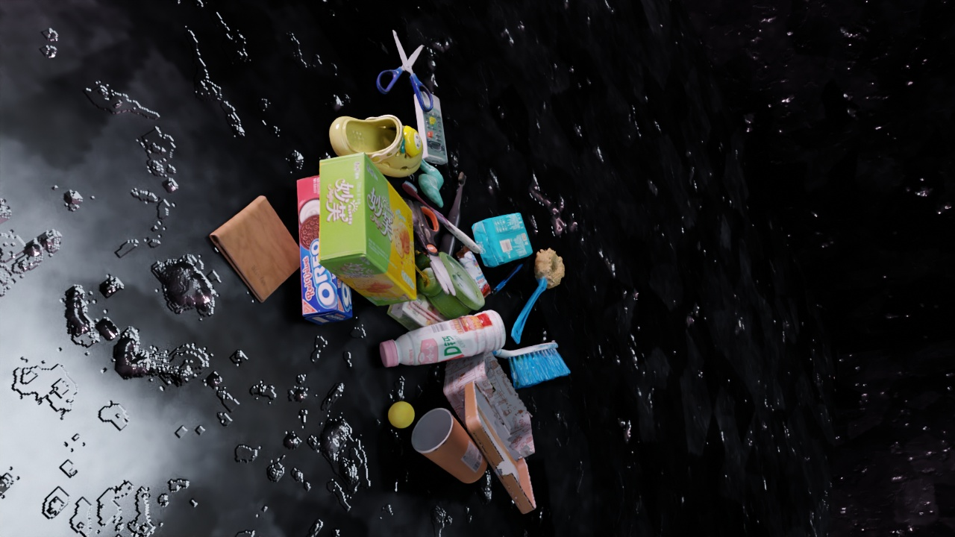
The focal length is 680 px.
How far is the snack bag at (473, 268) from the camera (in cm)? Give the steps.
Endpoints: (460, 249), (490, 292)
Real size ≈ 9.8 cm
Apparent size = sqrt((490 - 460)^2 + (292 - 249)^2) = 52 px
Depth = focal length * real size / apparent size = 680 * 9.8 / 52 = 128.2 cm
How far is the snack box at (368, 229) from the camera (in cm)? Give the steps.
Endpoints: (365, 154), (371, 302)
Real size ≈ 21.6 cm
Apparent size = sqrt((371 - 365)^2 + (302 - 154)^2) = 148 px
Depth = focal length * real size / apparent size = 680 * 21.6 / 148 = 99.2 cm
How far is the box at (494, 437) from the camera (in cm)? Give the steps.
Endpoints: (449, 361), (536, 506)
Real size ≈ 26.7 cm
Apparent size = sqrt((536 - 449)^2 + (506 - 361)^2) = 169 px
Depth = focal length * real size / apparent size = 680 * 26.7 / 169 = 107.4 cm
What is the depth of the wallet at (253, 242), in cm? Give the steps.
Endpoints: (235, 214), (285, 280)
Real size ≈ 11.4 cm
Apparent size = sqrt((285 - 235)^2 + (280 - 214)^2) = 83 px
Depth = focal length * real size / apparent size = 680 * 11.4 / 83 = 93.4 cm
